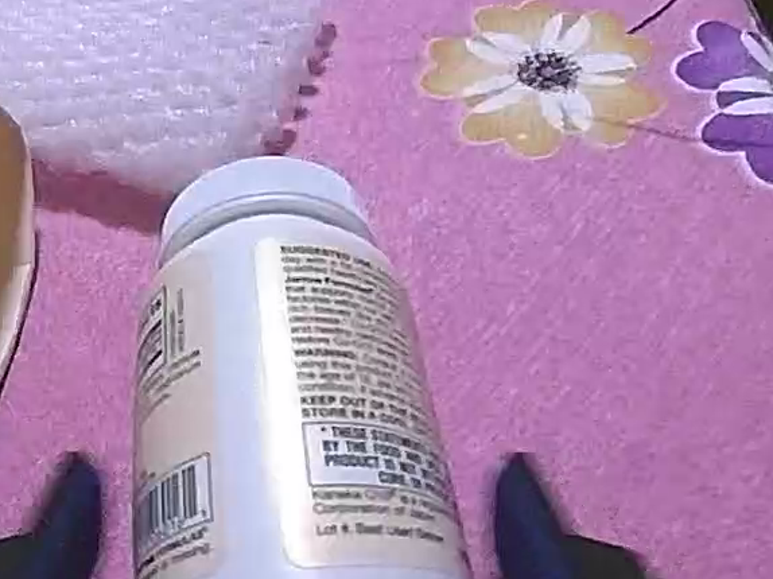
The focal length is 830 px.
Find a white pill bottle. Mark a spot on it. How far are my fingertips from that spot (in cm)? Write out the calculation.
Where the fingertips would meet: at (299, 495), depth: about 12.9 cm
White pill bottle: at (298, 543), depth: about 9.2 cm
Forward = object depth - fingertip depth = 9.2 - 12.9 = -3.7 cm
Right of the fingertips: about 0.0 cm
Down from the fingertips: about -0.5 cm
Straight-line distance = sqrt(forward^2 + right^2 + down^2) = sqrt((-3.7)^2 + 0.0^2 + (-0.5)^2) = 3.7 cm
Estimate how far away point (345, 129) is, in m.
0.21
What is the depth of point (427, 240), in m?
0.18
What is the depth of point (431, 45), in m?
0.22
